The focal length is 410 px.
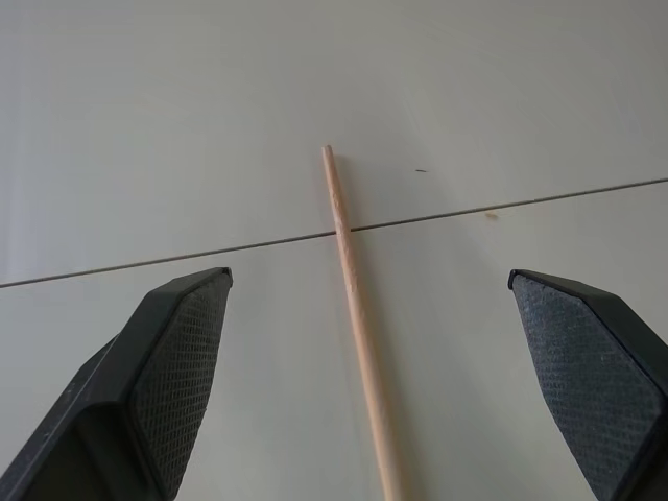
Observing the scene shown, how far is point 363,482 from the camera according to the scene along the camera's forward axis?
0.129 metres

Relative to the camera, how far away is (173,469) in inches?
2.72

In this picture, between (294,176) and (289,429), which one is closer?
(289,429)

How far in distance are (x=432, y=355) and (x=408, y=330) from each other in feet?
0.039

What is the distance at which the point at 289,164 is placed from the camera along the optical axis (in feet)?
0.580

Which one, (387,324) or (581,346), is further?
(387,324)

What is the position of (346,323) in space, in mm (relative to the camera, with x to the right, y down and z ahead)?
(5, 25, 150)

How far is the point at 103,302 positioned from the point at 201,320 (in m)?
0.091

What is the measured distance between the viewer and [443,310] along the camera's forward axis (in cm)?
15.2

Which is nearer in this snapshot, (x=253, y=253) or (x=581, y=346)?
(x=581, y=346)

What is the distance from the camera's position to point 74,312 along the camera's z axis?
0.150 meters

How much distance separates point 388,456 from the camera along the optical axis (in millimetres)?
131

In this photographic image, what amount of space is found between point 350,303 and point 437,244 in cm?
4.3

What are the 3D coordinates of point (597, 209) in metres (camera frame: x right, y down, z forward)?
(0.113, -0.019, 0.173)

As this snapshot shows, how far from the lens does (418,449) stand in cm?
13.2

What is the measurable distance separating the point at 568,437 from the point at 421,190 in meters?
0.114

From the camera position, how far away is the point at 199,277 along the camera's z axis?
8.9 centimetres

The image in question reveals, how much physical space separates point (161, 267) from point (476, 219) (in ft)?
0.416

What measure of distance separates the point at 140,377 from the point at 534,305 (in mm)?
81

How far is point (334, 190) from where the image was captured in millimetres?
171

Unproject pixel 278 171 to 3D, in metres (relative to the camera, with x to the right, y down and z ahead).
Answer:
(-0.023, -0.035, 0.175)

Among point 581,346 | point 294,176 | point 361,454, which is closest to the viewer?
point 581,346

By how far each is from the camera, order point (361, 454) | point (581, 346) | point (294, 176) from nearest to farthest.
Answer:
1. point (581, 346)
2. point (361, 454)
3. point (294, 176)
